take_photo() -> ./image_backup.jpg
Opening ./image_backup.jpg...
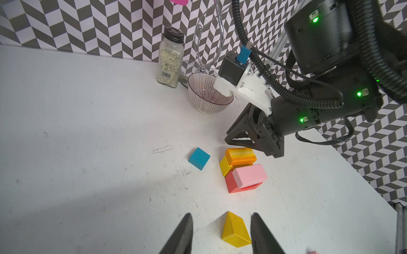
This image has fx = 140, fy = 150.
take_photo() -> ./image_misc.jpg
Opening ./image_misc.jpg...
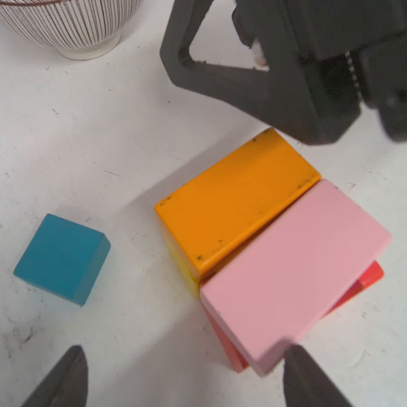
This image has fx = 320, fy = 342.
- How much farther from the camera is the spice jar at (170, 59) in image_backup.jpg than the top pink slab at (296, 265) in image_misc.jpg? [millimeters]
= 220
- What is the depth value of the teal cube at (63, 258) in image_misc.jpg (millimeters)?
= 143
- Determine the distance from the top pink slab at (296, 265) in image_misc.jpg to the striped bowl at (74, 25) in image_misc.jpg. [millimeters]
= 161
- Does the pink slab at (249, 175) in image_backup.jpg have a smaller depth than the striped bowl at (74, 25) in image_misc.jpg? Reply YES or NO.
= NO
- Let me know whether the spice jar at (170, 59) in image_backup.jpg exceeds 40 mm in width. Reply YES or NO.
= YES
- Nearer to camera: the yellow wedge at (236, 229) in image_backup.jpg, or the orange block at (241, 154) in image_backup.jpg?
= yellow wedge
